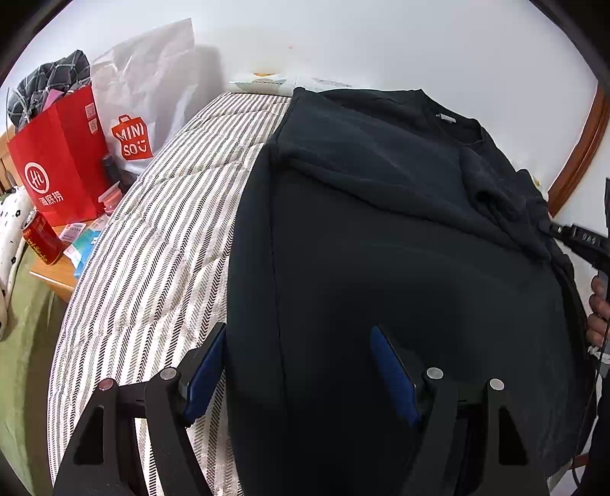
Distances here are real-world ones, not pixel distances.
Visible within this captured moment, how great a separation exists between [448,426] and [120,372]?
155 mm

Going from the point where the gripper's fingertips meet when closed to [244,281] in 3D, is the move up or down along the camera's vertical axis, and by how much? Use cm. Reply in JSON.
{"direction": "up", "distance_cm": 2.5}

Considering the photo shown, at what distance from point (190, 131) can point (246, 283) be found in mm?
237

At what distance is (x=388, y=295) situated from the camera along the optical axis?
0.451 ft

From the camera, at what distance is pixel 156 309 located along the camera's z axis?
120 mm

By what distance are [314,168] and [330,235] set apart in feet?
0.218

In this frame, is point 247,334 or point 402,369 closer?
point 402,369

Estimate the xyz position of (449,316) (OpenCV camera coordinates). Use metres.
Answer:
(0.102, 0.036, 0.133)

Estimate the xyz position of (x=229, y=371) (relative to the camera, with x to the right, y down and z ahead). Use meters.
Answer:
(-0.033, 0.051, 0.098)

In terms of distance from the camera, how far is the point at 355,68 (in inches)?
12.50

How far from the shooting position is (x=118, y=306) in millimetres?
114

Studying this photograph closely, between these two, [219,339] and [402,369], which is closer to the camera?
[402,369]

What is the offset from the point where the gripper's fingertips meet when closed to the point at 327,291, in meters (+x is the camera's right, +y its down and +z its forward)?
(0.016, -0.018, 0.005)

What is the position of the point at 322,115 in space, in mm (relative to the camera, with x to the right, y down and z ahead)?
(28, -183, 248)

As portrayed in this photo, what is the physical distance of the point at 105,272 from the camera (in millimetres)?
125

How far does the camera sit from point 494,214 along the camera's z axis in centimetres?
19.9

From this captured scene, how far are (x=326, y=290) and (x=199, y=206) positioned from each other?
0.116m

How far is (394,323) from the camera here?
0.128 m

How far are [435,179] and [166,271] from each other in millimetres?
267

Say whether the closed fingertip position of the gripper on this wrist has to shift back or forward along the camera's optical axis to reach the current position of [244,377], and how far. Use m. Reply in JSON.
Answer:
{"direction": "back", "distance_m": 0.034}

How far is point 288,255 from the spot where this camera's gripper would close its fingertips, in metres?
0.043

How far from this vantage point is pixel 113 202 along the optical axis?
345mm

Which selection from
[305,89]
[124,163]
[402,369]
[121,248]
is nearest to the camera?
[402,369]

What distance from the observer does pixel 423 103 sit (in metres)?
0.301

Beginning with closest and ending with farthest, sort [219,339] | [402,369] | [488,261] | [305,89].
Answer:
1. [402,369]
2. [219,339]
3. [488,261]
4. [305,89]

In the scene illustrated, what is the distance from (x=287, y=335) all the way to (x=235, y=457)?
70mm
